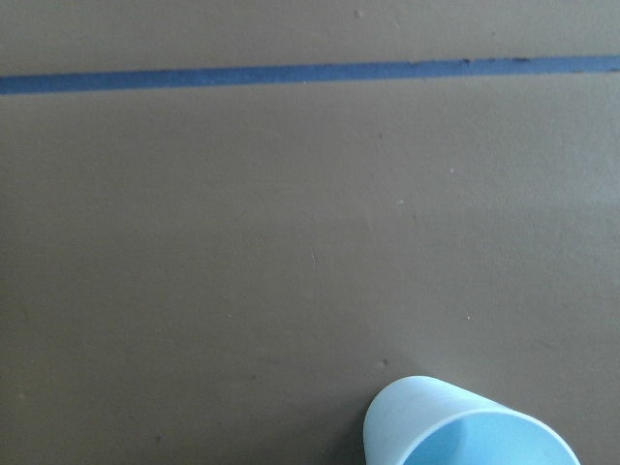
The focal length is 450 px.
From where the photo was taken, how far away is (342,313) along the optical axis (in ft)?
0.794

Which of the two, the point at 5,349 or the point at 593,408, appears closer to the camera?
the point at 5,349

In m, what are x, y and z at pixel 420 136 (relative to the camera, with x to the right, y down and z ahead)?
(0.061, -0.055, 0.250)

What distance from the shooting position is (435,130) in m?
0.251

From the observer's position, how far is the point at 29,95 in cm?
23.5

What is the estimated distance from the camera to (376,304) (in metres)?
0.244

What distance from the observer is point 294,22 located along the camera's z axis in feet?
0.811

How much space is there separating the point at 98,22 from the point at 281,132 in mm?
113

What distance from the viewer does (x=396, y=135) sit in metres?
0.249

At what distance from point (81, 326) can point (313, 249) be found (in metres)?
0.126

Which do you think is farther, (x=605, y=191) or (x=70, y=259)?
(x=605, y=191)

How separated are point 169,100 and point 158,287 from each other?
0.326 feet

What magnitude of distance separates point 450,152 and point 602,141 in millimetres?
89

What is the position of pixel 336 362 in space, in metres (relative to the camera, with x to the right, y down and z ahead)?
(0.014, 0.068, 0.241)

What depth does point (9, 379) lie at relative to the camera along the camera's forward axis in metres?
0.228

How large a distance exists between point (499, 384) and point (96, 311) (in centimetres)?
21.9

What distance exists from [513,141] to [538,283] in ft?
0.264

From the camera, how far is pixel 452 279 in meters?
0.248

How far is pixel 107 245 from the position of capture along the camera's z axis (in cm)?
23.5

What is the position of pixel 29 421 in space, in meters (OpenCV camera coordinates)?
(-0.143, 0.095, 0.228)

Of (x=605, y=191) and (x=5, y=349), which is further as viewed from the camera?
(x=605, y=191)
